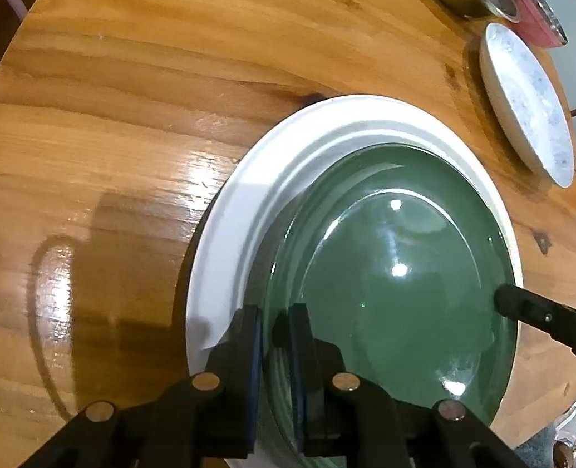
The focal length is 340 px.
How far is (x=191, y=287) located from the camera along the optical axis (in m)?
0.12

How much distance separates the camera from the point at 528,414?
23.9 centimetres

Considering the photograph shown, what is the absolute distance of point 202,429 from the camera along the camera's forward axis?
64 mm

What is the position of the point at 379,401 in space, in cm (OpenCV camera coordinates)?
(2.1, 3.7, 6.8)

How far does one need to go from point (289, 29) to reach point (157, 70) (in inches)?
3.28

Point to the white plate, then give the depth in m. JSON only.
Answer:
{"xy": [237, 219], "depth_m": 0.126}

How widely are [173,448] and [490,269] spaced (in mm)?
199

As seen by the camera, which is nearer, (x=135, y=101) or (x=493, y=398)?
(x=135, y=101)

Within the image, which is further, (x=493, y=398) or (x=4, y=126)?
(x=493, y=398)

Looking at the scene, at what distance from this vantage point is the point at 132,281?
12.5 centimetres

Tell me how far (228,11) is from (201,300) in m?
0.15

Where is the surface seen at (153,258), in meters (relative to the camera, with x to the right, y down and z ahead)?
(-0.054, 0.010, 0.130)

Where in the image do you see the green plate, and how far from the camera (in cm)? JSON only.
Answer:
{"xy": [392, 287], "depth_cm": 15.6}

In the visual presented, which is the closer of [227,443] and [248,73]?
[227,443]

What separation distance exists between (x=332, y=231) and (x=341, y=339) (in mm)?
46

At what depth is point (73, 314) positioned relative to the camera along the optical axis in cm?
11.3

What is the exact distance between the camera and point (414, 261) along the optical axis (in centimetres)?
16.4

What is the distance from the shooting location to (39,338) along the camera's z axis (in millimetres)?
105

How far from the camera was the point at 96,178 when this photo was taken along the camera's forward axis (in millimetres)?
124
